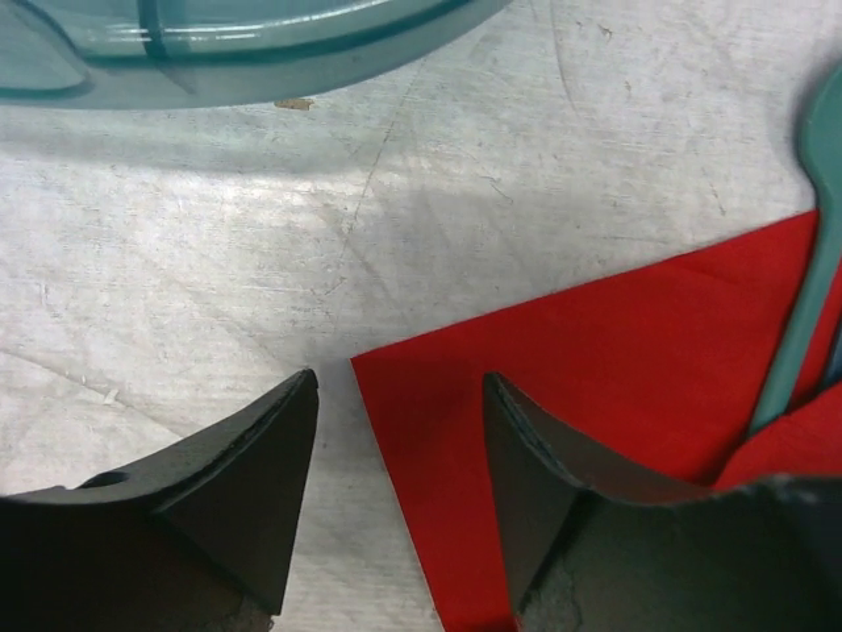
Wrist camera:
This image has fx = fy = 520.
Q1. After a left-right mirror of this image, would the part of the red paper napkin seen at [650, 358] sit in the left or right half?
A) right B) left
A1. B)

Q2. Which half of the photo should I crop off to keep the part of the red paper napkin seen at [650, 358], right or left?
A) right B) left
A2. B)

